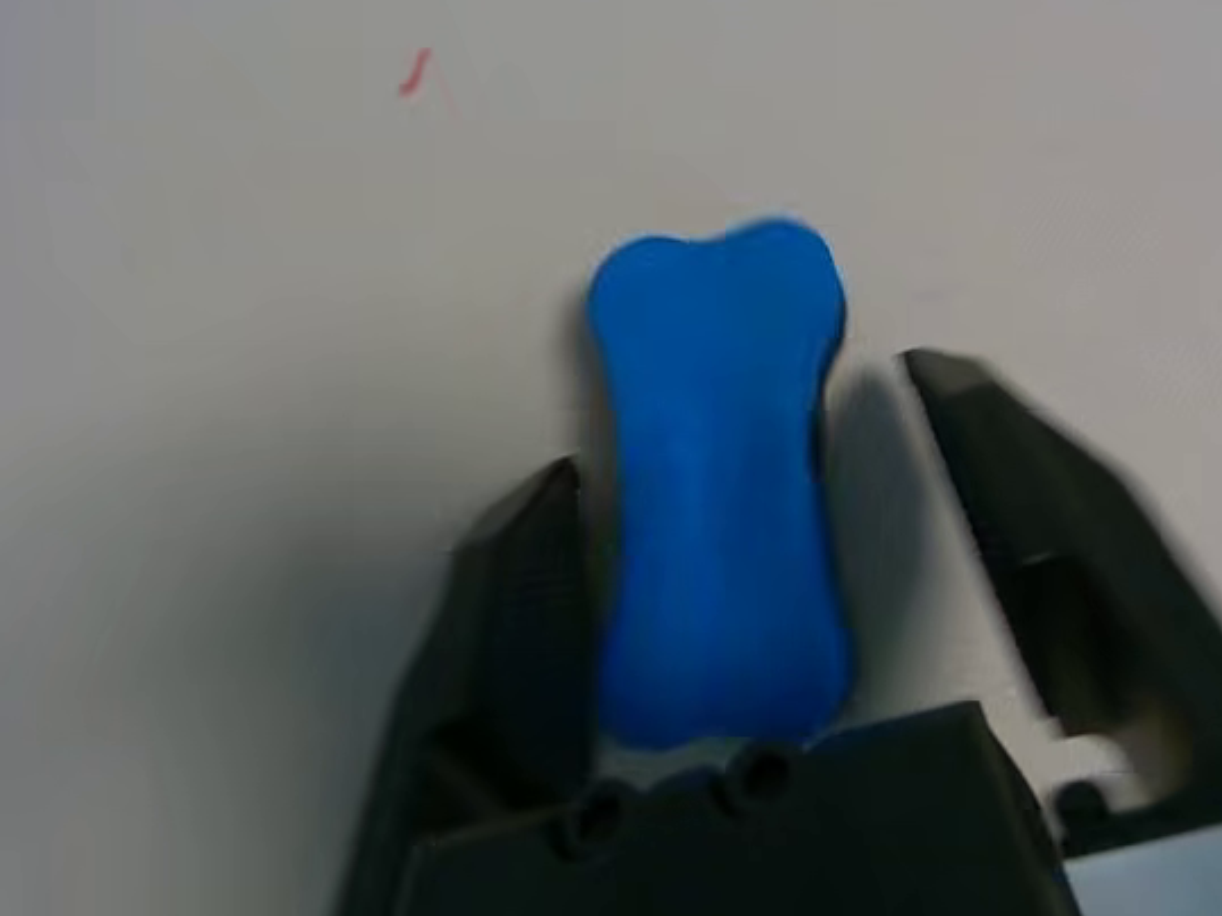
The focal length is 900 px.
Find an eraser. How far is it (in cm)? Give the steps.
Pixel: (715, 475)
Edges: (712, 236), (732, 735)
Apparent size = √((732 − 712)² + (735 − 236)²) = 499 px
Real size ≈ 7.2 cm
Distance = focal length × real size / apparent size = 900 × 7.2 / 499 = 13.0 cm
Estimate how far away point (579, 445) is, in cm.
15.8
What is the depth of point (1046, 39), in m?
0.16
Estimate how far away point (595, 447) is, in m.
0.16
